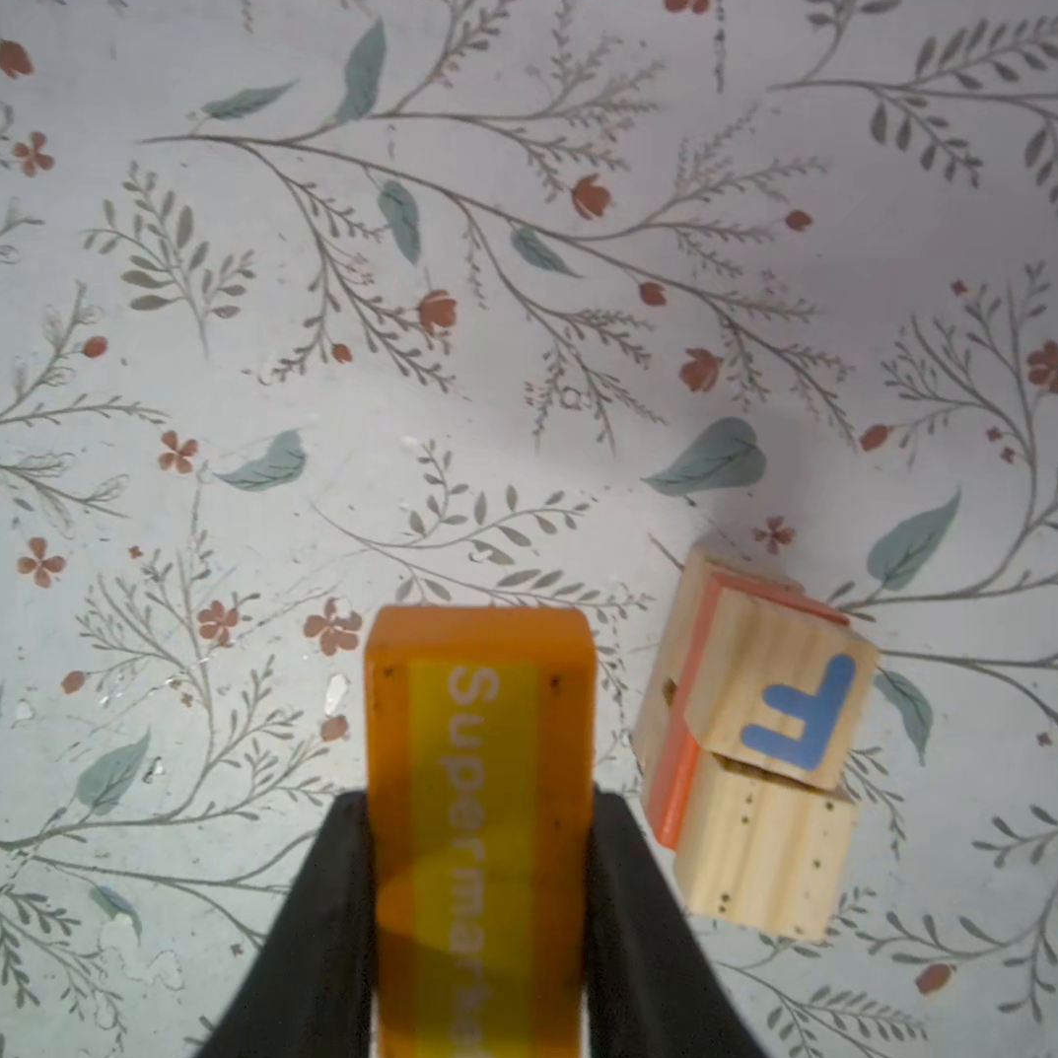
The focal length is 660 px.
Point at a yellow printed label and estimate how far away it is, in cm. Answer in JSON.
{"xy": [471, 703], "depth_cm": 7.9}
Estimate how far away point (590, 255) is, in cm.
19.0
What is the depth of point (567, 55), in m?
0.187
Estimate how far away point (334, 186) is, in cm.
19.3
